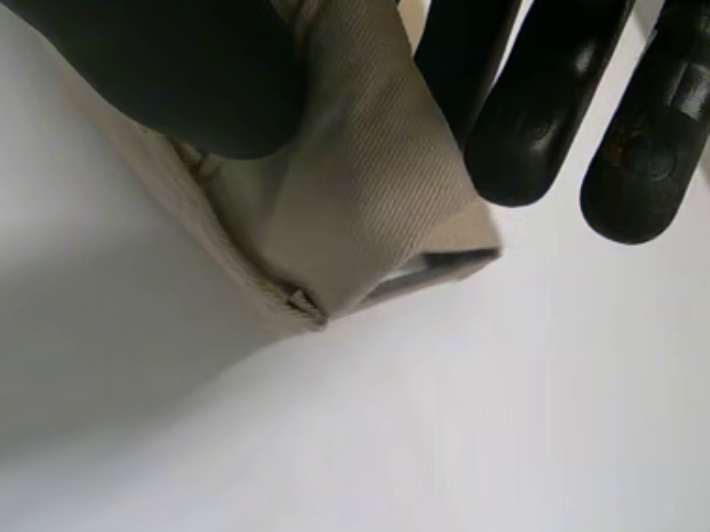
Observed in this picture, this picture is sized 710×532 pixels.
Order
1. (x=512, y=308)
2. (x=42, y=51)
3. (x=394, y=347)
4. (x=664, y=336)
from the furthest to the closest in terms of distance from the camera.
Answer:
(x=664, y=336)
(x=512, y=308)
(x=394, y=347)
(x=42, y=51)

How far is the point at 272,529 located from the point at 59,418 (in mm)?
96

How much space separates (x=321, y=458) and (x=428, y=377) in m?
0.083

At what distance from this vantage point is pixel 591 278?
1.736ft

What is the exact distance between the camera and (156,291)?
30.1 centimetres

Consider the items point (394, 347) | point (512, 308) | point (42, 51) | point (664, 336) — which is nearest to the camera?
point (42, 51)

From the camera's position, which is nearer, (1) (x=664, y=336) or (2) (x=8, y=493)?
(2) (x=8, y=493)

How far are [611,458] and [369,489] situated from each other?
214 millimetres

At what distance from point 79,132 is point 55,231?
0.141 ft

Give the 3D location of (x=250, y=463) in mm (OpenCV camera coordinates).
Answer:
(-42, 79, 306)

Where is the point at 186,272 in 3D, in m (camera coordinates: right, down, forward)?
(-0.070, 0.002, 0.312)

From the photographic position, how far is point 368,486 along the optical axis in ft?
1.123

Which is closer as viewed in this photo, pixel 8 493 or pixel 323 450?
pixel 8 493

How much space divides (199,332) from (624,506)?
31.8 cm

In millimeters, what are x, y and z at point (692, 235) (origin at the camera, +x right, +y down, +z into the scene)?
(325, -30, 691)

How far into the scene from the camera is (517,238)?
1.575ft

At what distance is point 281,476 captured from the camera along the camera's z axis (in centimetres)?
31.4

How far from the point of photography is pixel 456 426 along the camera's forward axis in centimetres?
39.1

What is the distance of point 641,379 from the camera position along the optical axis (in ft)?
1.768

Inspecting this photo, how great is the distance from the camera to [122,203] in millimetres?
303

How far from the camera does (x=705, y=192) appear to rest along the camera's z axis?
754 millimetres

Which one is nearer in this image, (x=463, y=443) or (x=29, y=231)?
(x=29, y=231)

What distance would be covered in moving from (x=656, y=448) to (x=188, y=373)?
0.372 meters
